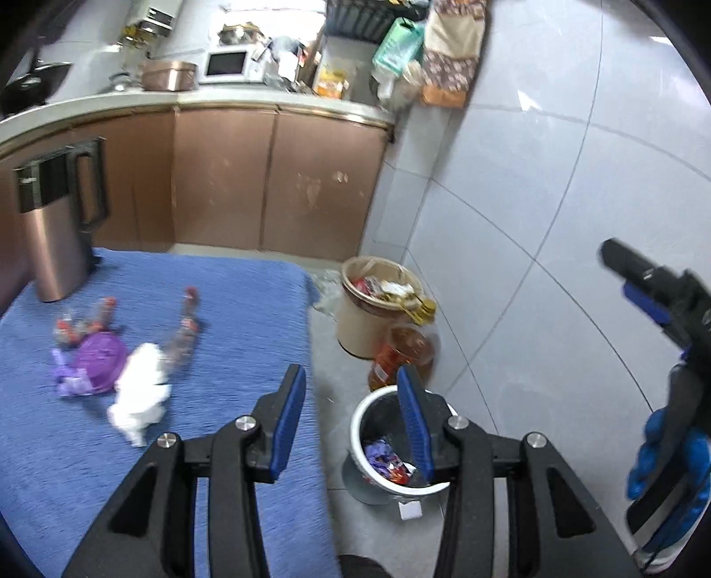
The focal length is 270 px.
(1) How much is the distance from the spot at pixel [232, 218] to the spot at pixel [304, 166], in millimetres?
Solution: 394 millimeters
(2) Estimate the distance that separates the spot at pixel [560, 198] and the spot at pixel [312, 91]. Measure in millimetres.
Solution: 1323 millimeters
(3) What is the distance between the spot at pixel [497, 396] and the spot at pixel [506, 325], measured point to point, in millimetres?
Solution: 152 millimeters
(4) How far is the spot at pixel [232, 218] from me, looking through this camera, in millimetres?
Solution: 1090 millimeters
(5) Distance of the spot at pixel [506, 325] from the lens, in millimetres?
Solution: 498 millimeters
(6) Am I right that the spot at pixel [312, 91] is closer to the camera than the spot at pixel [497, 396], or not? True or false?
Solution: False
